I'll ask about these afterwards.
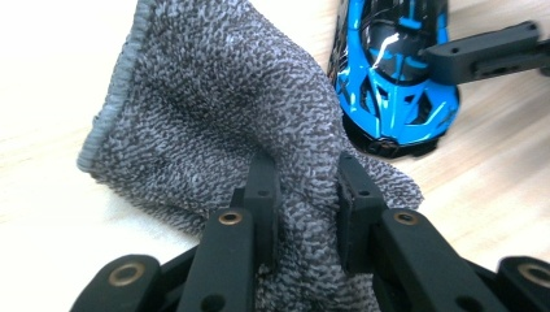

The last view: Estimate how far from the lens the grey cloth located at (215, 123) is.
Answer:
Looks like 9.2cm.
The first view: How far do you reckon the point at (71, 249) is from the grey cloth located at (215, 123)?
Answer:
Estimated: 8.6cm.
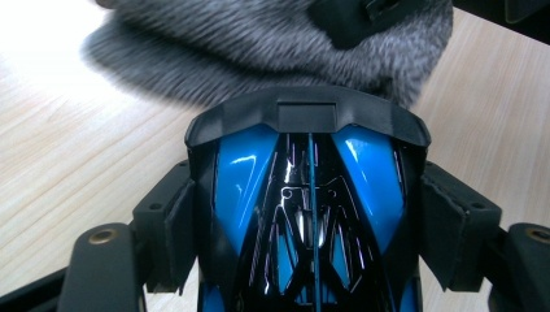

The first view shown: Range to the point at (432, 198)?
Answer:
Estimated at 14.6cm.
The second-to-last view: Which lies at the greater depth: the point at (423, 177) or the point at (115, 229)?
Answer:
The point at (423, 177), it's more distant.
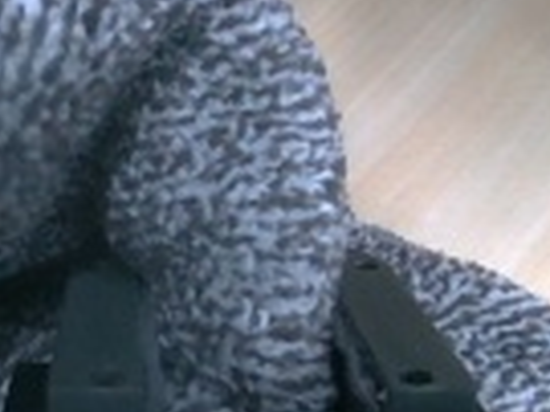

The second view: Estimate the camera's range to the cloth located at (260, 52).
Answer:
Around 10.5cm.
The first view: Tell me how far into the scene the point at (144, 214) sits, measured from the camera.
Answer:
Roughly 12.5cm from the viewpoint.
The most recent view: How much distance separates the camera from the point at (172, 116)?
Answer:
It's roughly 8.7cm from the lens.
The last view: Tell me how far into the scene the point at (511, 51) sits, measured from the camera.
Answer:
Maybe 18.5cm.
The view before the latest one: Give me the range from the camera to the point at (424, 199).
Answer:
Approximately 7.6cm.
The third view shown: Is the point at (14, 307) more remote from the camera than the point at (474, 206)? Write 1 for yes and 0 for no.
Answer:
0
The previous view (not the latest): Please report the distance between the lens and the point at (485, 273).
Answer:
Around 6.1cm.
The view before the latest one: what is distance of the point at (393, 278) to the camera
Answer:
Maybe 7.4cm.
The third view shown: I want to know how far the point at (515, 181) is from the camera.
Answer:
About 17.2cm from the camera.
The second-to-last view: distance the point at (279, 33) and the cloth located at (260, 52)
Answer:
Somewhere around 1.0cm.
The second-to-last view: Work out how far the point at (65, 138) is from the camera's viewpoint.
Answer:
Maybe 20.0cm.
